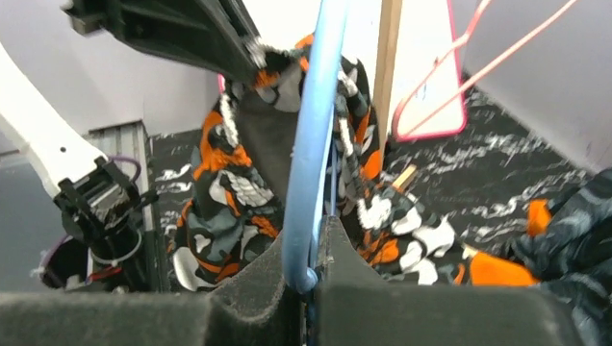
Input: For the point at (349, 304) and the point at (577, 6), which is farther from the camera?
Output: point at (577, 6)
Input: Depth check: is the point at (601, 246) in front of the point at (489, 180) from the camera's point of view? Reply YES or NO.
Output: YES
Input: depth from camera for the point at (599, 158)
[millimeters]
Output: 698
Input: distance from the point at (349, 304) to the point at (599, 158)? [millimeters]
Output: 843
Input: Report the point-to-point distance between the point at (104, 109) and the point at (106, 77). [millimeters]
Output: 67
Input: Depth to the point at (106, 77), please. [millimeters]
Output: 773
Input: please estimate depth for the point at (104, 109)
[millimeters]
Output: 810
